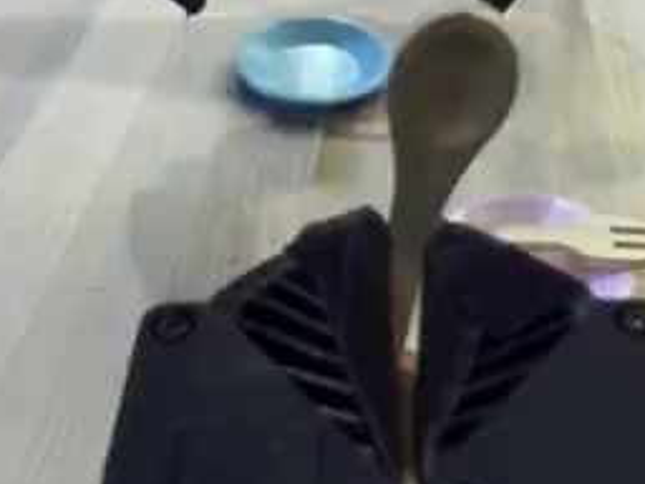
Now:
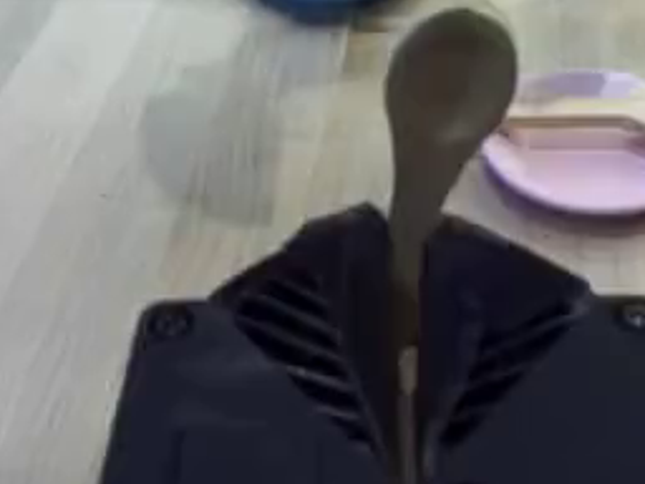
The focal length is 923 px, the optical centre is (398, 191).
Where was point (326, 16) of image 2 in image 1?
[301, 120]
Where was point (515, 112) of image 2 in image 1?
hidden
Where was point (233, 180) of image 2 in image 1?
[211, 280]
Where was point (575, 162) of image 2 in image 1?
hidden
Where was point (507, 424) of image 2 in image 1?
on the gripper
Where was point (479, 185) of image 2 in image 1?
hidden
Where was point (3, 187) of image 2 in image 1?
out of view
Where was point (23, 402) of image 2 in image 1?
out of view
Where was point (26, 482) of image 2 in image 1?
out of view
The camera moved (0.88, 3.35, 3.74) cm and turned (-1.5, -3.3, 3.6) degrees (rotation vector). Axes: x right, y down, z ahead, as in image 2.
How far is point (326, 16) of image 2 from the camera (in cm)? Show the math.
In image 1: (301, 120)
Lens distortion: small
With the camera's turn undone = (301, 120) rotated by (1.5, 3.3, -3.6) degrees = (349, 101)
Parallax in y = 101 − 16 = 85 px
Pixels from centre = 101 − 191 = -90 px
Depth = (focal length × move down − pixels from centre × move ahead) ÷ parallax = (923 × 3.35 − (-90) × 3.74) ÷ 85 = (3092.05 − (-336.6)) ÷ 85 = 3428.65 ÷ 85 = 40.3 cm
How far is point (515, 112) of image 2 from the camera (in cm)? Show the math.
In image 1: hidden, so can't triangulate
Depth ≈ 33.6 cm
